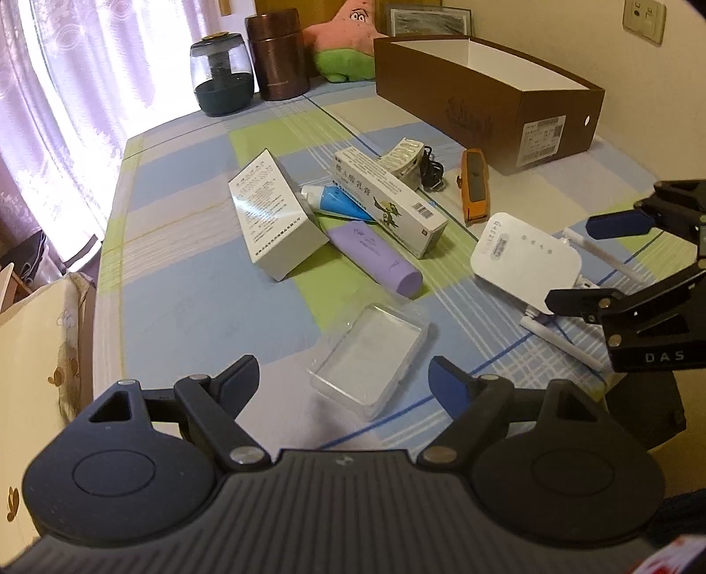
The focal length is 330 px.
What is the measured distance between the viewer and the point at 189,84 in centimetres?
118.5

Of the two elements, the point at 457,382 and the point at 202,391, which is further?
the point at 457,382

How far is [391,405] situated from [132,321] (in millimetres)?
243

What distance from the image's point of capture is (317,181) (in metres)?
0.384

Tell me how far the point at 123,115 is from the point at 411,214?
154.0 cm

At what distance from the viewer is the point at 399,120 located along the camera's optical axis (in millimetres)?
485

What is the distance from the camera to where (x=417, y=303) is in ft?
0.861

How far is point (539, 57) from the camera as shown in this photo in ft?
1.619

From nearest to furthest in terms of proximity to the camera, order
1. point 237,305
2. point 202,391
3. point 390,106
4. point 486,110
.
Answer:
point 202,391, point 237,305, point 486,110, point 390,106

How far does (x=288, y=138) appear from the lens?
1.528ft

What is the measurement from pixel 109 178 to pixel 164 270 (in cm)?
143.7

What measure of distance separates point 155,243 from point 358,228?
0.760ft

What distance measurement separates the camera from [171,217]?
0.361m

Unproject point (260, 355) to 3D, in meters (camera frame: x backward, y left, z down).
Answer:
(-0.240, 0.063, 0.056)

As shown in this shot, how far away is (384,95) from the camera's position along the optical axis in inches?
21.53

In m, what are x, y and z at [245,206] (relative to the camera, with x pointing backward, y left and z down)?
(-0.298, 0.094, -0.071)

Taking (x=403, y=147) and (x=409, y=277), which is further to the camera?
(x=403, y=147)

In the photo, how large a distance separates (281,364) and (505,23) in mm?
827

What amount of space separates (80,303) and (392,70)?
96.8 centimetres

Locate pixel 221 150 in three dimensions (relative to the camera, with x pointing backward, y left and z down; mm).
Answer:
(-460, 192, -203)

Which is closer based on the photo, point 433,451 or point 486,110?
point 433,451

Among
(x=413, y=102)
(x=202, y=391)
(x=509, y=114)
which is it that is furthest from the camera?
(x=413, y=102)

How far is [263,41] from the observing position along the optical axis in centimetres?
49.3
